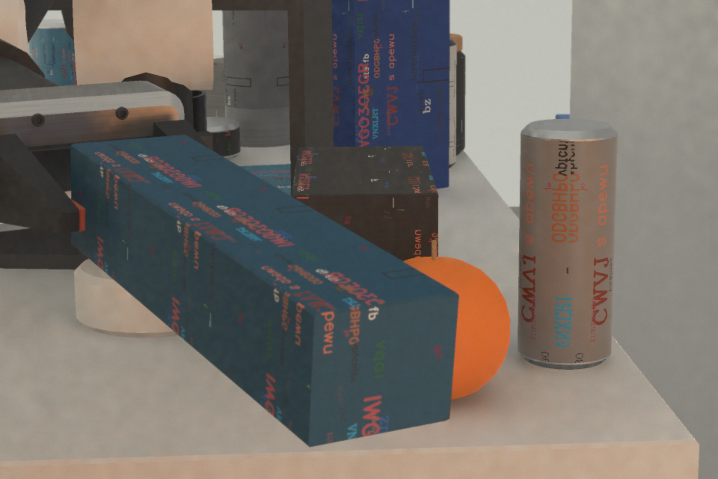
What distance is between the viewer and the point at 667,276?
1.969 m

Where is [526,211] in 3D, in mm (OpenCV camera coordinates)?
(93, -15, 850)

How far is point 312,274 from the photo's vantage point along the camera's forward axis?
427mm

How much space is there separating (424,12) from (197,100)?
10.74 inches

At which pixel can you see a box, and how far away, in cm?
(268, 288), 41.9 cm

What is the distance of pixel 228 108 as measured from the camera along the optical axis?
161.2cm

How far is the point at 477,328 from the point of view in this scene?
0.774m

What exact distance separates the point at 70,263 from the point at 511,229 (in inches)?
13.62

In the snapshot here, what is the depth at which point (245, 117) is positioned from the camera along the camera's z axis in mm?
1598

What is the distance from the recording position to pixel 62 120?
0.586 metres

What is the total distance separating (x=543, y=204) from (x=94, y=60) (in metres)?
0.274

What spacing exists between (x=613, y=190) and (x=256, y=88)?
792 mm

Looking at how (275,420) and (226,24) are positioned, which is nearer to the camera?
(275,420)

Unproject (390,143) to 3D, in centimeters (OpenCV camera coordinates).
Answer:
(2.7, -8.3, 133.6)

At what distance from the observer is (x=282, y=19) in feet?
5.192

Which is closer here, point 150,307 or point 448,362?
point 448,362

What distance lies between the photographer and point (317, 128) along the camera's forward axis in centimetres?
112.0

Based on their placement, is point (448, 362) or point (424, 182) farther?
point (424, 182)
